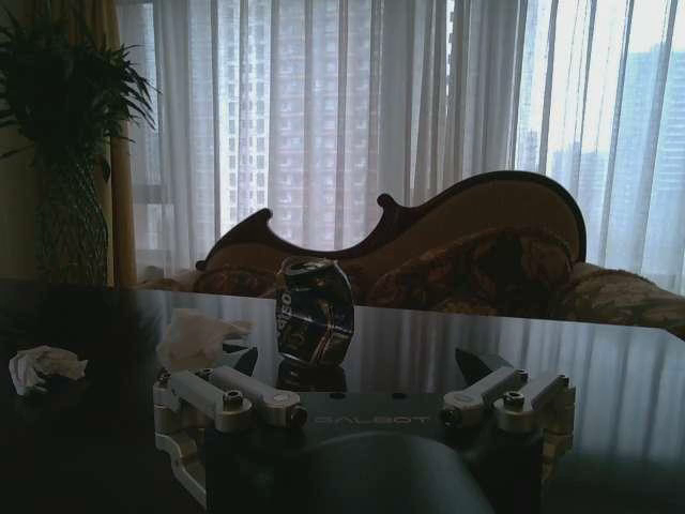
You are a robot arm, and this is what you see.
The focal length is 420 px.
Query: camera to the dark crushed can @ x=313, y=311 distance pls
In m, please.
Result: 0.38 m
Query: Is distance camera to point x=64, y=106 smaller than 0.95 m? Yes or no?
Result: No
Query: I want the depth gap: how far behind point x=526, y=201 is point x=359, y=202? In m, please.
Result: 0.76 m
Query: What depth does the camera see point x=338, y=220 at? In m, please.
Result: 2.42 m
Query: How far is point x=546, y=268 from where the picture was taken? In m, please.
Result: 1.41 m
Query: How far off is point x=268, y=97 from whoever took this picture? In m, please.
Result: 2.41 m
Query: Tell me the distance from the viewpoint to point x=173, y=229. In m, please.
Result: 2.64 m
Query: Please determine how far apart the dark crushed can @ x=313, y=311 and point x=546, y=268 are. In m, please.
Result: 1.26 m
